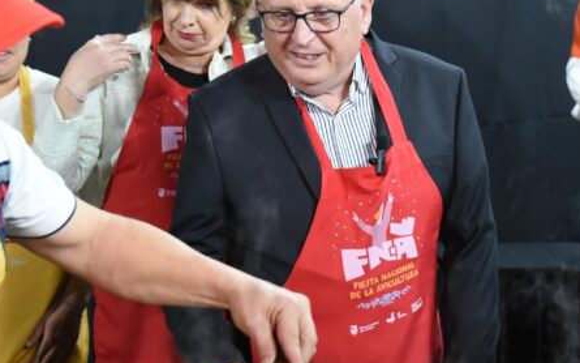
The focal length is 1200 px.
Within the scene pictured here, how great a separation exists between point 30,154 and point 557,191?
4039 millimetres

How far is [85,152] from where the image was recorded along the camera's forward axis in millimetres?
3298

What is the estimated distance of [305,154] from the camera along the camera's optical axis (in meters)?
2.75

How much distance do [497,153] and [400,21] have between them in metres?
0.78

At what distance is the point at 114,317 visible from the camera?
3.36 m

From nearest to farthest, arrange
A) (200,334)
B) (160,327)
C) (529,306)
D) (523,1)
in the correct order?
1. (200,334)
2. (160,327)
3. (529,306)
4. (523,1)

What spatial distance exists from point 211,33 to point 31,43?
1.81 meters

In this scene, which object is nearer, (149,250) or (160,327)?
(149,250)

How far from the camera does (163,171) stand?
10.8ft

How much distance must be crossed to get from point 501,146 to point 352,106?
2.91m

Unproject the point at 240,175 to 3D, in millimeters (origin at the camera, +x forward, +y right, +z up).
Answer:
(2751, -114, 14)

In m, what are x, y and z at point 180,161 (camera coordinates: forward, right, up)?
(3.11, -0.28, 0.05)

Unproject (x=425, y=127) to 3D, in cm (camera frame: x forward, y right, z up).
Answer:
(289, 33, 13)

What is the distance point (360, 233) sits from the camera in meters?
2.75

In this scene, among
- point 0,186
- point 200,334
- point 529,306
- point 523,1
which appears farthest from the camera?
point 523,1

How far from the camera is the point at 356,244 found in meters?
2.75

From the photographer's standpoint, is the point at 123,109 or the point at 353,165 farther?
the point at 123,109

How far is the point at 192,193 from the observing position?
9.01 feet

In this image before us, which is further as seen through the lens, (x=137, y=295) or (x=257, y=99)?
(x=257, y=99)

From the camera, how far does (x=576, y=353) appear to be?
477 centimetres

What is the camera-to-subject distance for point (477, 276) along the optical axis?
295 cm

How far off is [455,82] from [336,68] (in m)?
0.37

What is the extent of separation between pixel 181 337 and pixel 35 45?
2521 millimetres
